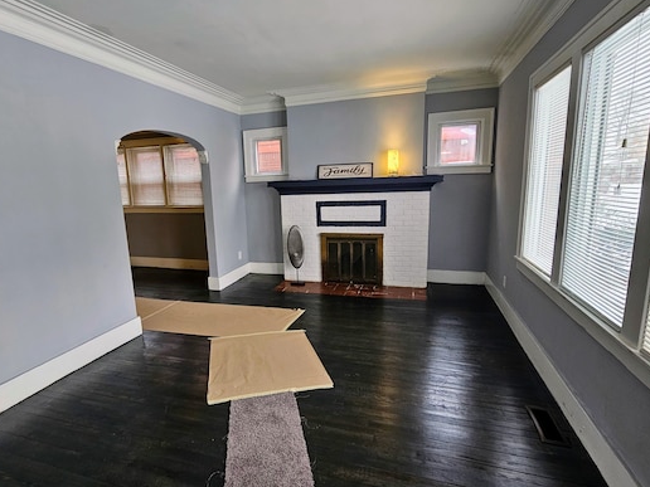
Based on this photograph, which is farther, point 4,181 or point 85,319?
point 85,319

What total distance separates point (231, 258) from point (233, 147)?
1.69 m

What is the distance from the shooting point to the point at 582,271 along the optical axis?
2.06 meters

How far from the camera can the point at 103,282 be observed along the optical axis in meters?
2.93

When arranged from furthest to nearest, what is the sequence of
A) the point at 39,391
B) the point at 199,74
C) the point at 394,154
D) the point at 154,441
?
the point at 394,154, the point at 199,74, the point at 39,391, the point at 154,441

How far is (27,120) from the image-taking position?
228cm

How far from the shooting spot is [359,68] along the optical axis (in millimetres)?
3931

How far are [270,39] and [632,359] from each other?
130 inches

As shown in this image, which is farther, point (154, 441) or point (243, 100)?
point (243, 100)

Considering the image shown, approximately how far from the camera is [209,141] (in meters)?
4.43

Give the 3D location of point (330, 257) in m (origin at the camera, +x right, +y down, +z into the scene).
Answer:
(0.06, 0.20, 4.93)

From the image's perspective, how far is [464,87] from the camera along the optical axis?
4.46 m

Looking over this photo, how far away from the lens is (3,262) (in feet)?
7.07

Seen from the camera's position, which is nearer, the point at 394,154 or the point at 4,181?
the point at 4,181

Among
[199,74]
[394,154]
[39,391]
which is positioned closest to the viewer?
[39,391]

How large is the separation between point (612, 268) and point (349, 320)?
90.8 inches

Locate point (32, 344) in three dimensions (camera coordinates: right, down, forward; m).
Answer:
(-2.16, 0.74, 2.34)

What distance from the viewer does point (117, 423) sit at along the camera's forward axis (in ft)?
6.76

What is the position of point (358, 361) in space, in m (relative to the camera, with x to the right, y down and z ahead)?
(0.26, 0.98, 2.79)

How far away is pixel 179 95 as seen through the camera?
385 cm

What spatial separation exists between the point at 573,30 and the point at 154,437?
143 inches

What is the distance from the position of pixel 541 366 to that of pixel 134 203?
639cm

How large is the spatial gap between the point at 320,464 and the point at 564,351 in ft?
5.53
